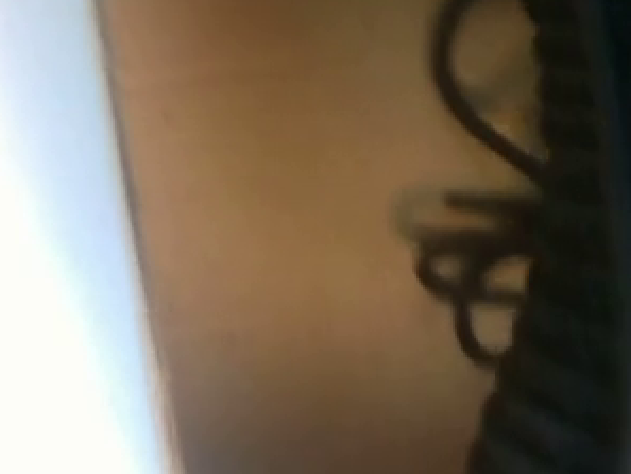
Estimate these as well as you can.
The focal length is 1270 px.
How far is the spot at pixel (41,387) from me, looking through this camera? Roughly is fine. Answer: 287 mm
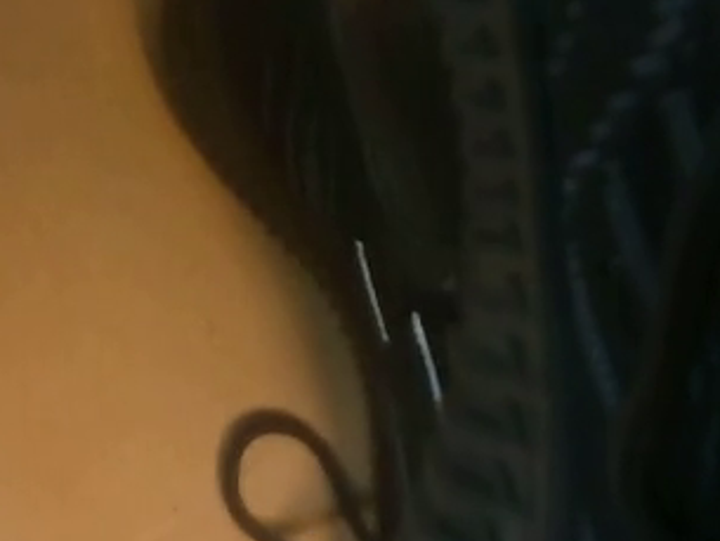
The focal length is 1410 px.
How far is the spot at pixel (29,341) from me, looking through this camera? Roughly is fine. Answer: 367 mm
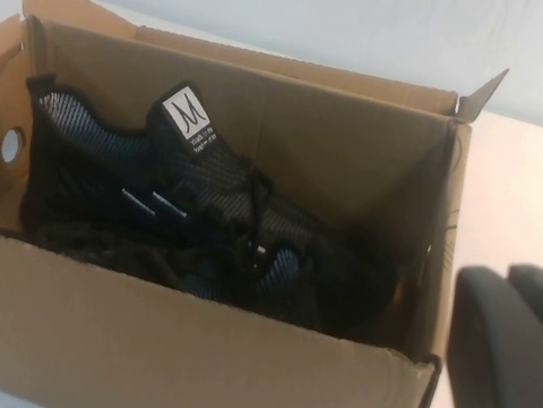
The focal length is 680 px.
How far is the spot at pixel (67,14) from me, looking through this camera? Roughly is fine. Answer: 542 mm
